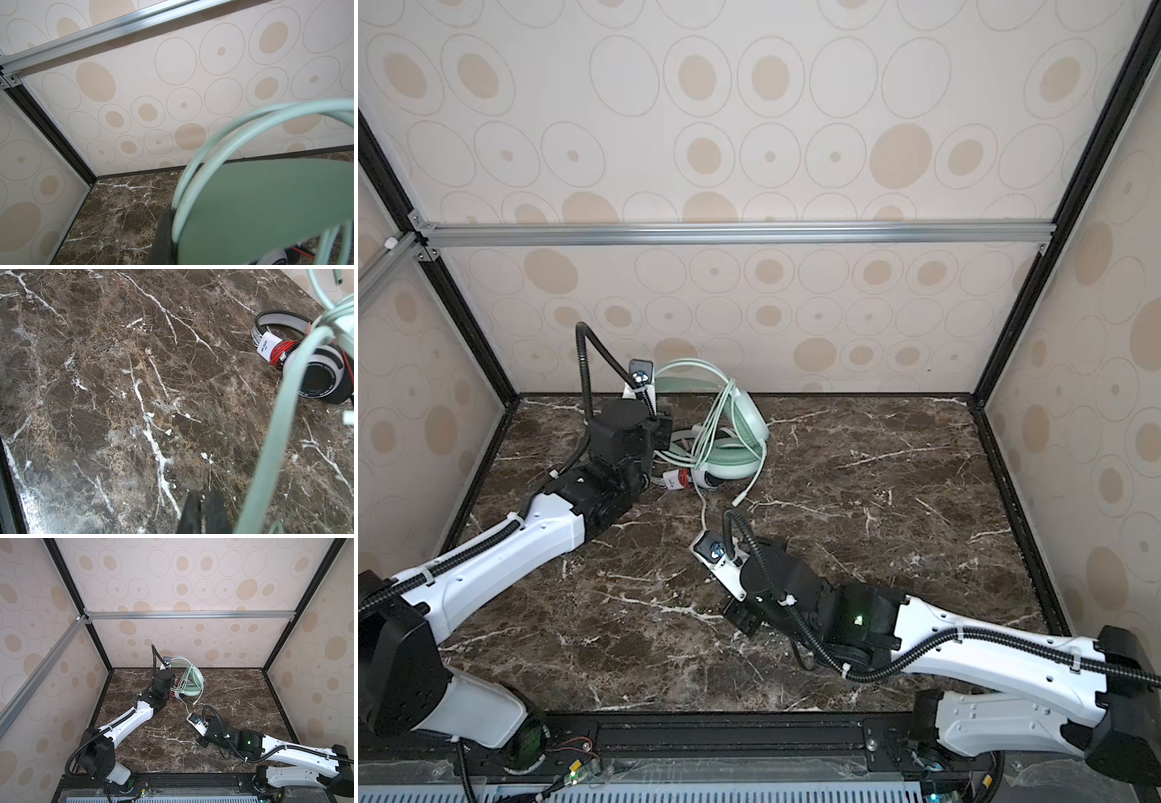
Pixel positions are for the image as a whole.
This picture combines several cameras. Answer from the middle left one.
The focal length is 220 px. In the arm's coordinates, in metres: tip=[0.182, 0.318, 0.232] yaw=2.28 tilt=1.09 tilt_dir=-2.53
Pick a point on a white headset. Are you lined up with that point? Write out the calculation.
White headset: pixel (318, 374)
Going straight down, the gripper lands at: (170, 528)
Offset right in the image ≈ 0.221 m
Offset up in the image ≈ 0.196 m
Image right, in the arm's axes = (cos(yaw), sin(yaw)) = (cos(2.28), sin(2.28)) = (-0.651, 0.759)
Image up, in the arm's axes = (-sin(yaw), cos(yaw)) = (-0.759, -0.651)
Move = offset right × image right + offset up × image up = 0.221 × (-0.651, 0.759) + 0.196 × (-0.759, -0.651) = (-0.293, 0.040) m
New position = tip + move = (0.182, 0.318) + (-0.293, 0.040) = (-0.111, 0.358) m
Distance to move = √((-0.293)² + 0.040²) = 0.296 m
Lined up (within 0.02 m)? 0.296 ≥ 0.02, so no
